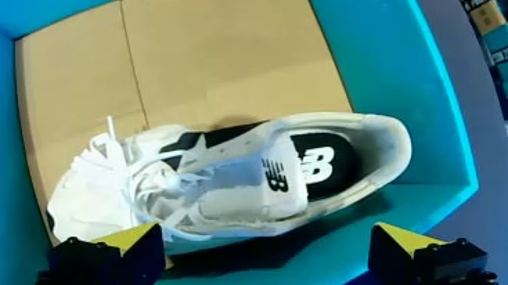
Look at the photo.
Shove the shoe toward the black insole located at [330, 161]: does it go left or right in this picture?
(A) right
(B) left
A
Which side of the shoe, right or left, should a spoon go if it must sit between the shoe and the black insole in the picture?
(A) left
(B) right
B
